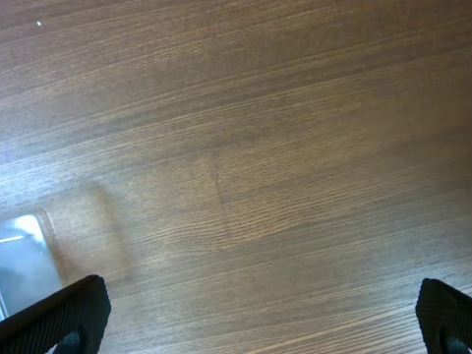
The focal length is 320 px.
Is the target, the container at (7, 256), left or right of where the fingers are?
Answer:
Left
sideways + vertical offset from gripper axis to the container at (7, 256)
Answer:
Left 277 mm, down 149 mm
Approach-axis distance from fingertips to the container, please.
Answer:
199 mm
